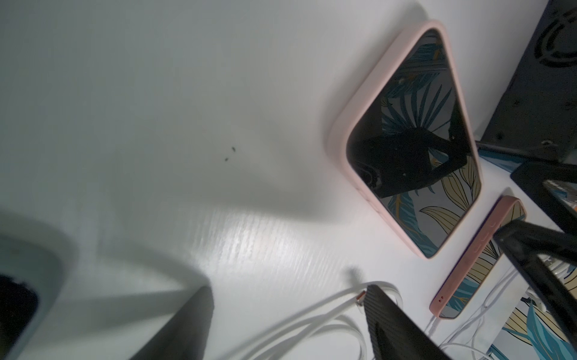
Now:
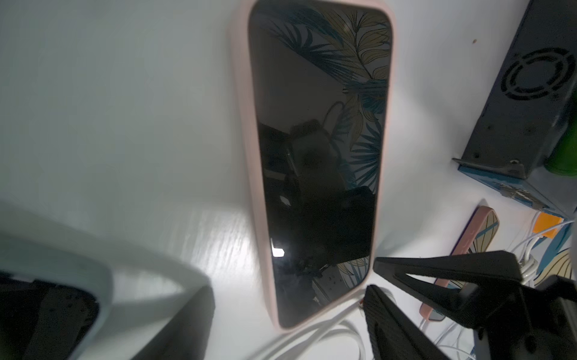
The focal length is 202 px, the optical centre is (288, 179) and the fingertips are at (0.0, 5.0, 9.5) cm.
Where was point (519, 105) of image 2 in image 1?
[556, 74]
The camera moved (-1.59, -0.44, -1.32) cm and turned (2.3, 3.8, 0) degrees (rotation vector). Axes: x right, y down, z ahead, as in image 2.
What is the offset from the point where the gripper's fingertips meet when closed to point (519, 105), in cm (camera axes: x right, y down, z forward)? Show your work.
In image 1: (556, 74)
Lens distortion: small
Corrected for the turn = (556, 74) rotated by (-2.3, -3.8, 0) degrees = (518, 92)
Parallax in y = 92 - 105 = -13 px
Pixels from centre = 92 - 179 = -87 px
Depth = (focal length · move down - pixels from centre · move ahead) / parallax = (202 · (-0.44) - (-87) · (-1.32)) / (-13) = (-88.88 - 114.84) / (-13) = -203.72 / (-13) = 15.7 cm
Right of the camera ≈ 18.1 cm
Down from the camera ≈ -5.4 cm
Offset = (right, down, depth) - fingertips = (18.1, -5.4, 15.7) - (0.0, 5.0, 9.5) = (18.1, -10.4, 6.2) cm
Is that point where the fingertips would close? no
